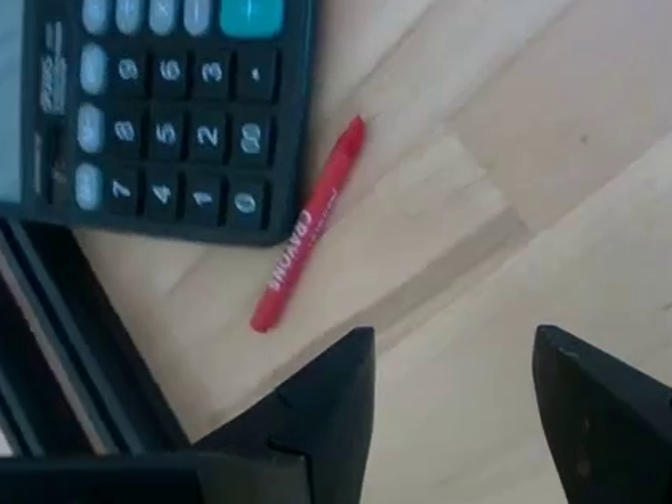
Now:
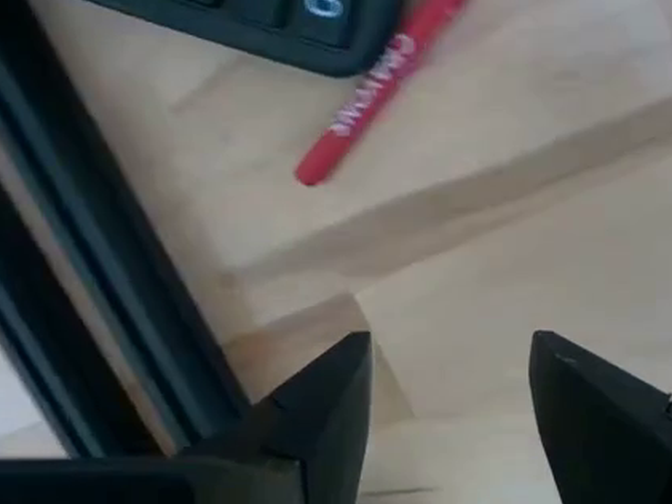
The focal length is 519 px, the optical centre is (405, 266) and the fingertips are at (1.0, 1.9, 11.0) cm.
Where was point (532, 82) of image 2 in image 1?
[401, 225]
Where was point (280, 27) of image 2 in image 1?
[222, 225]
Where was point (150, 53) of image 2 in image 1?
[147, 260]
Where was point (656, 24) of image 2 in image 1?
[472, 168]
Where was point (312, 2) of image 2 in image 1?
[238, 202]
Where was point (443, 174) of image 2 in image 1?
[354, 306]
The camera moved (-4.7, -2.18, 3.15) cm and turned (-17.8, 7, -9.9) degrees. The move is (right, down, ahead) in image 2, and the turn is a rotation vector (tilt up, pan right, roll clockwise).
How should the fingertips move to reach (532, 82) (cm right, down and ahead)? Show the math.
Same point in image 1: (401, 225)
Lens distortion: small
Without the rotation = (401, 225) rotated by (17.8, -7, 9.9) degrees = (357, 47)
Disparity in x = 357 - 532 = -175 px
Pixels from centre = 357 - 405 = -48 px
Depth = (focal length * move right - pixels from centre * move ahead) / disparity = (519 * (-4.7) - (-48) * 3.15) / (-175) = (-2439.3 - (-151.2)) / (-175) = -2288.1 / (-175) = 13.1 cm
Right of the camera = (x - centre x) * depth / focal length = (532 - 405) * 13.1 / 519 = 3.2 cm
Down from the camera = (y - centre y) * depth / focal length = (82 - 266) * 13.1 / 519 = -4.6 cm
Offset = (right, down, depth) - fingertips = (3.2, -4.6, 13.1) - (1.0, 1.9, 11.0) = (2.2, -6.5, 2.1) cm
Would closing now pinch that exact spot? no
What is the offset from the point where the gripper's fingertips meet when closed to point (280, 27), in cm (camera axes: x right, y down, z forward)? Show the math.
Same point in image 1: (222, 225)
Lens distortion: small
Without the rotation = (222, 225) rotated by (17.8, -7, 9.9) degrees = (153, 3)
Disparity in x = 153 - 280 = -127 px
Pixels from centre = 153 - 405 = -252 px
Depth = (focal length * move right - pixels from centre * move ahead) / disparity = (519 * (-4.7) - (-252) * 3.15) / (-127) = (-2439.3 - (-793.8)) / (-127) = -1645.5 / (-127) = 13.0 cm
Right of the camera = (x - centre x) * depth / focal length = (280 - 405) * 13.0 / 519 = -3.1 cm
Down from the camera = (y - centre y) * depth / focal length = (27 - 266) * 13.0 / 519 = -6.0 cm
Offset = (right, down, depth) - fingertips = (-3.1, -6.0, 13.0) - (1.0, 1.9, 11.0) = (-4.1, -7.9, 2.0) cm
Would closing now pinch that exact spot? no
